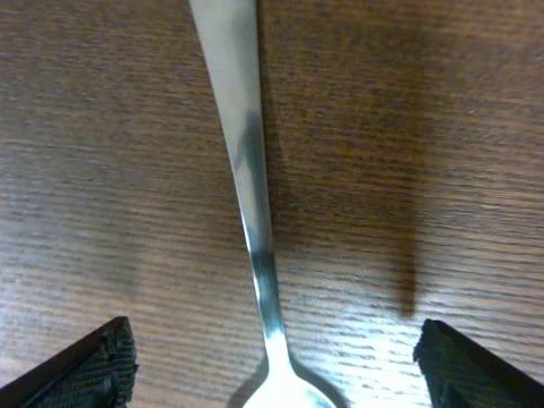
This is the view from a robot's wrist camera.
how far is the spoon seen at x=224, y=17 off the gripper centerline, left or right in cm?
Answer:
1.3cm left
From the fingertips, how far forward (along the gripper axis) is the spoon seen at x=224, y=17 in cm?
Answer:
3.0cm
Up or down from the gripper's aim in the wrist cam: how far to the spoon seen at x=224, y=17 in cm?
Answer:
7.5cm up
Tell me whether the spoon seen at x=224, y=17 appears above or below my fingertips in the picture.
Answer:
above
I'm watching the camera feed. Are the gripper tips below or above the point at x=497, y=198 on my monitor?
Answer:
below
